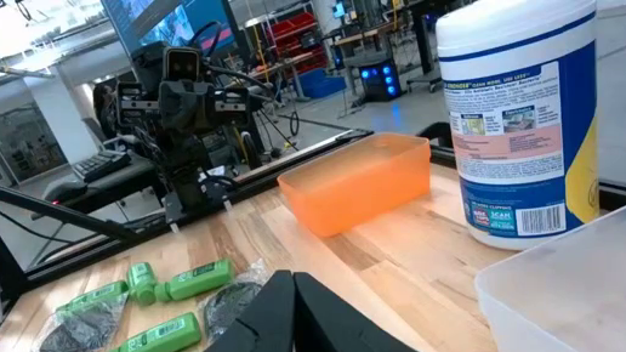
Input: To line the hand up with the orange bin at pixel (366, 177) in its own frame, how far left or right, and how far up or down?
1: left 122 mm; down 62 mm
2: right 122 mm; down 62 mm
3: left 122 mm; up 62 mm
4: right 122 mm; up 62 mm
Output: 2
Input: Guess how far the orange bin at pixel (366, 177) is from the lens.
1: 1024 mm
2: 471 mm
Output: 2
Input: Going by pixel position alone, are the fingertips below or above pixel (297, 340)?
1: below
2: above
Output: 2
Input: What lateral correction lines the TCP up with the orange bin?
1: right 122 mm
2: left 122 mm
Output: 1
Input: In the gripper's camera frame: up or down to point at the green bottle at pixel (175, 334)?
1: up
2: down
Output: 2
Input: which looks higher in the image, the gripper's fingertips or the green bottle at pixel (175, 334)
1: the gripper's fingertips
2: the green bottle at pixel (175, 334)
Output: 1
